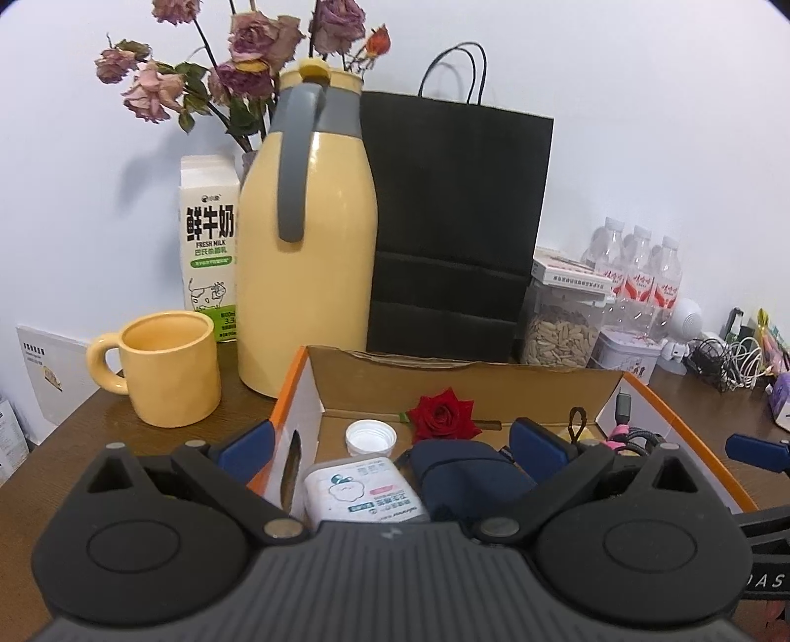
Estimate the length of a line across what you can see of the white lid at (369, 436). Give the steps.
Real size ≈ 4.1 cm
Opposite edges: (345, 436), (396, 436)
Apparent size = 396 - 345 = 51 px
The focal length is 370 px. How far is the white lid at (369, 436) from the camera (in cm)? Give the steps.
Depth = focal length * real size / apparent size = 370 * 4.1 / 51 = 29.7 cm
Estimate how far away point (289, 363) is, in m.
0.328
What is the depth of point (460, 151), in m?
0.395
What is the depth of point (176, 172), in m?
0.511
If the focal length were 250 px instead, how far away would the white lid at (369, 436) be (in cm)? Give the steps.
Depth = focal length * real size / apparent size = 250 * 4.1 / 51 = 20.1 cm
